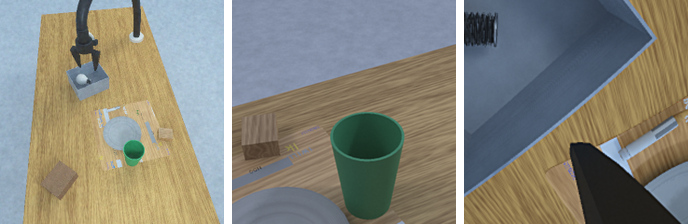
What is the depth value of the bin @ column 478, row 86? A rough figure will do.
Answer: ~24 centimetres
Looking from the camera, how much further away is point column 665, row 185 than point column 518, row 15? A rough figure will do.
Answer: ~14 centimetres
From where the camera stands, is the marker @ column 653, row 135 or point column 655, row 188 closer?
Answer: the marker @ column 653, row 135
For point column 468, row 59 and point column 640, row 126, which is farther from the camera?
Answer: point column 640, row 126
